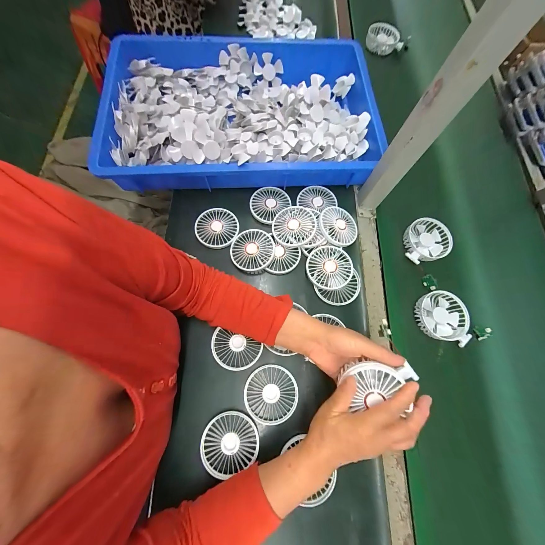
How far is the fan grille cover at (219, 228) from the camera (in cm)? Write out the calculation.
Edges: (194, 228), (239, 228)
Physical span ≈ 9.4 cm
Span in pixels = 239 - 194 = 45 px
Focal length ≈ 230 px
Depth = focal length * physical span / span in pixels = 230 * 9.4 / 45 = 48.0 cm
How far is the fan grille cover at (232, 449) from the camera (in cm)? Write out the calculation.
Edges: (227, 410), (227, 479)
Physical span ≈ 10.9 cm
Span in pixels = 479 - 410 = 69 px
Depth = focal length * physical span / span in pixels = 230 * 10.9 / 69 = 36.3 cm
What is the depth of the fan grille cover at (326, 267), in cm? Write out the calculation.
Edges: (305, 267), (353, 267)
Physical span ≈ 9.4 cm
Span in pixels = 353 - 305 = 48 px
Depth = focal length * physical span / span in pixels = 230 * 9.4 / 48 = 45.0 cm
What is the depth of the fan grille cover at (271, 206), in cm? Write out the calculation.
Edges: (254, 218), (283, 190)
Physical span ≈ 8.9 cm
Span in pixels = sqrt((283 - 254)^2 + (218 - 190)^2) = 40 px
Depth = focal length * physical span / span in pixels = 230 * 8.9 / 40 = 51.2 cm
